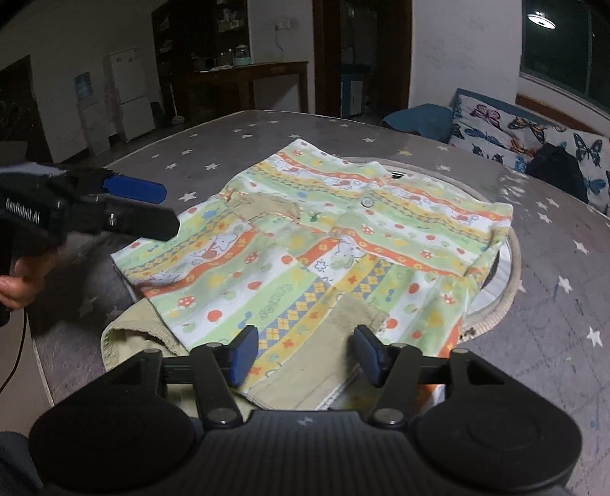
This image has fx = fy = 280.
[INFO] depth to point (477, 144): 4 feet
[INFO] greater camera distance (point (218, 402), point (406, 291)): point (406, 291)
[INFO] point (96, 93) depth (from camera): 9 feet
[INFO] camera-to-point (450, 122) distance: 5 feet
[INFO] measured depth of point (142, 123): 11 feet
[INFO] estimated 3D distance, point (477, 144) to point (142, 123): 14 feet
